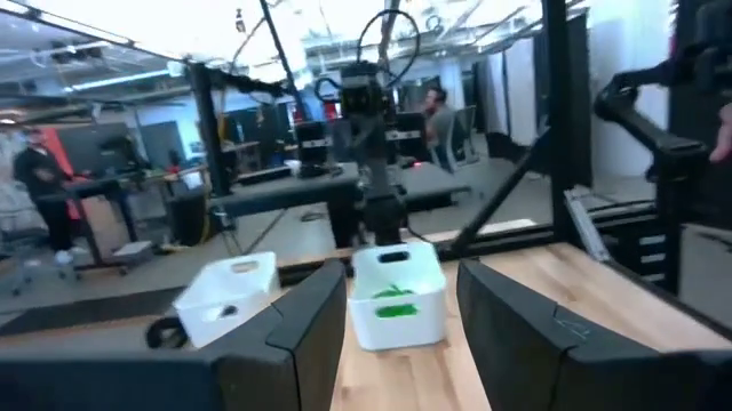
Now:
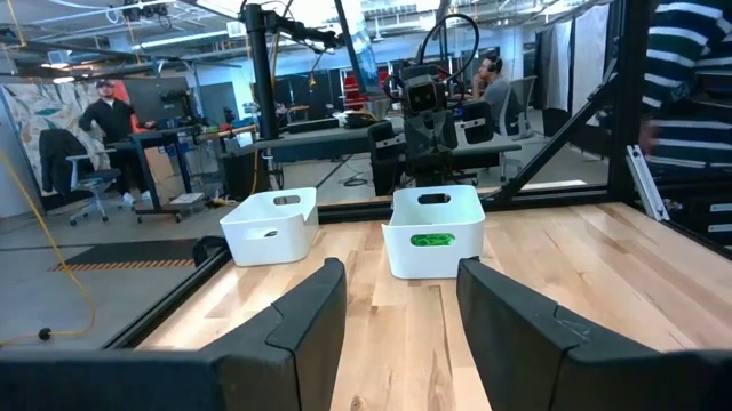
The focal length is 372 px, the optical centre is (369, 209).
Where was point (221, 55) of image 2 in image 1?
[163, 94]
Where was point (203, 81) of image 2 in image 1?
[144, 121]
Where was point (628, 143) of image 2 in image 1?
[565, 188]
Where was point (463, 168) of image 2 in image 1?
[418, 209]
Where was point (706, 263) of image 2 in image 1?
[644, 306]
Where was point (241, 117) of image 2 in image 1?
[188, 156]
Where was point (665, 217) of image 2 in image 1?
[605, 257]
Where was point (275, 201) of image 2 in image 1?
[232, 269]
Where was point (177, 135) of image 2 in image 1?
[119, 182]
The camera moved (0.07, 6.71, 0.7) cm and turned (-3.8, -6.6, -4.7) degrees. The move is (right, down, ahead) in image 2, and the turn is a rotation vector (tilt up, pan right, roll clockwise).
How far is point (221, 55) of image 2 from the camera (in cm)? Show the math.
In image 1: (163, 94)
Lens distortion: small
Corrected for the turn = (163, 94) rotated by (3.8, 6.6, 4.7) degrees = (222, 59)
Disparity in y = 59 - 55 = 4 px, too small to triangulate
Depth by eye ≈ 477.2 cm
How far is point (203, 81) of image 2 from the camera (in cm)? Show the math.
In image 1: (144, 121)
Lens distortion: small
Corrected for the turn = (144, 121) rotated by (3.8, 6.6, 4.7) degrees = (204, 85)
Disparity in y = 85 - 81 = 4 px, too small to triangulate
Depth by eye ≈ 483.3 cm
